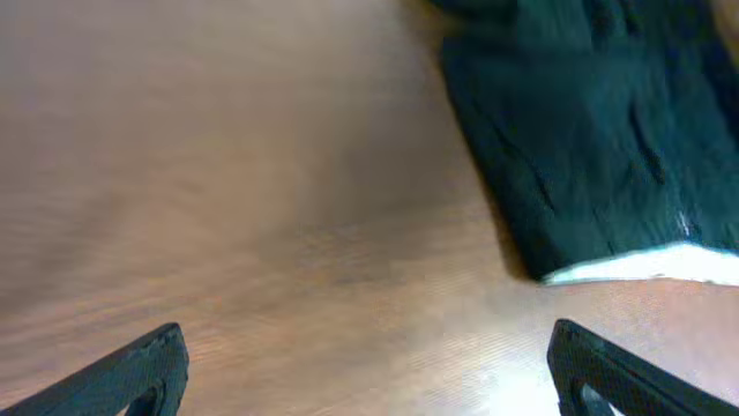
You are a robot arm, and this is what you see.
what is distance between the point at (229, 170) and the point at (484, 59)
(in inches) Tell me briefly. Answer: The point at (229, 170) and the point at (484, 59) sit about 11.3 in from each other.
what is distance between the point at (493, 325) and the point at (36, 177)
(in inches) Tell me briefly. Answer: The point at (493, 325) and the point at (36, 177) sit about 12.6 in from each other.
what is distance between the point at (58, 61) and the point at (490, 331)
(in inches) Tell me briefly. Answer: The point at (58, 61) and the point at (490, 331) sit about 14.3 in from each other.
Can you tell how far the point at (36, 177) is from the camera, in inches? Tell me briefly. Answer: The z-distance from the camera to the point at (36, 177) is 8.8 in.
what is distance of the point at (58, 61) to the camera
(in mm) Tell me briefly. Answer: The point at (58, 61) appears at a camera distance of 256 mm.
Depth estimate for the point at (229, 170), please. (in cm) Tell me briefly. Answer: The point at (229, 170) lies at roughly 26.6 cm from the camera.
